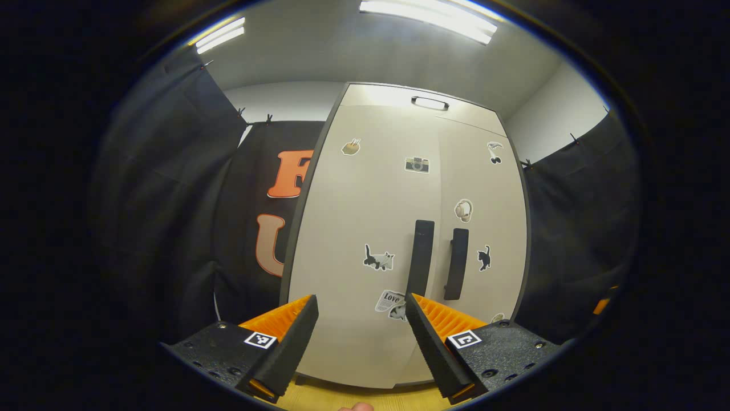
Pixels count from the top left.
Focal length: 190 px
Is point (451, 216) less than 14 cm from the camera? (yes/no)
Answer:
No
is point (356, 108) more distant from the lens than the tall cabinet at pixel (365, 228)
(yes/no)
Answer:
Yes
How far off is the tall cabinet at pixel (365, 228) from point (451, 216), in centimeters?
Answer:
18 cm
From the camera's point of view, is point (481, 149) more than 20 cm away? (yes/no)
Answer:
Yes
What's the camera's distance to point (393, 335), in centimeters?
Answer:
26 cm
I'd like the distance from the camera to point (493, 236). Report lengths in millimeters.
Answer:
323 mm
